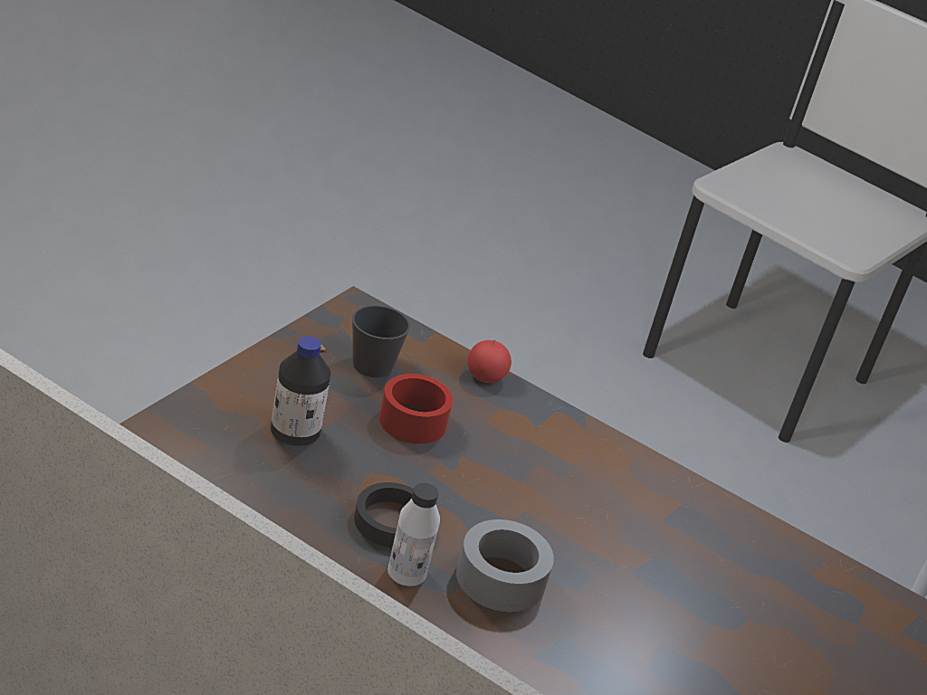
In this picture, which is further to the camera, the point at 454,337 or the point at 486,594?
the point at 454,337

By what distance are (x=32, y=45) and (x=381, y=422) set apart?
2.574m

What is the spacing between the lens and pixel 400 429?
1990mm

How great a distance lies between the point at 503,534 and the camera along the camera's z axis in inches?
71.69

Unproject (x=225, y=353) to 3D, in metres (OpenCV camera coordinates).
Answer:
(-0.508, 0.013, 3.120)

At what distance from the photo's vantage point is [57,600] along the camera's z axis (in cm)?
171.1

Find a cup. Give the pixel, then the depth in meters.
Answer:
(377, 339), 2.054 meters

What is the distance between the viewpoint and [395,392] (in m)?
2.036

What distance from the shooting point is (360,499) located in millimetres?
1848

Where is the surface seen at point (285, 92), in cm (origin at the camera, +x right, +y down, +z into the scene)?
(-51.2, -73.4, 419.9)

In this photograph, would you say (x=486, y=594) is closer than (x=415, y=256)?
Yes

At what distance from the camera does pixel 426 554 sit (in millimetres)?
1749

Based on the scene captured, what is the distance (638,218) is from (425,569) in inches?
93.12

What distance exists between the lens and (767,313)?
370.2 centimetres

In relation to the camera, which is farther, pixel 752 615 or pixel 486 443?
pixel 486 443

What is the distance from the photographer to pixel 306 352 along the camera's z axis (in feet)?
6.179

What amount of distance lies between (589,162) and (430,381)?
228.3 centimetres

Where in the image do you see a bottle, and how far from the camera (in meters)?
[415,537], 1.726 meters

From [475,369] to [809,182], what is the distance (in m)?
1.461
